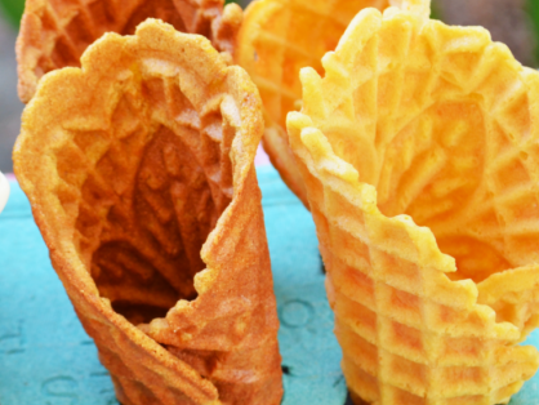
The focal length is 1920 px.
Input: Can you tell how far the cone opening at x=154, y=195 is from the camera? (in cm)
Output: Close to 45.9 centimeters.
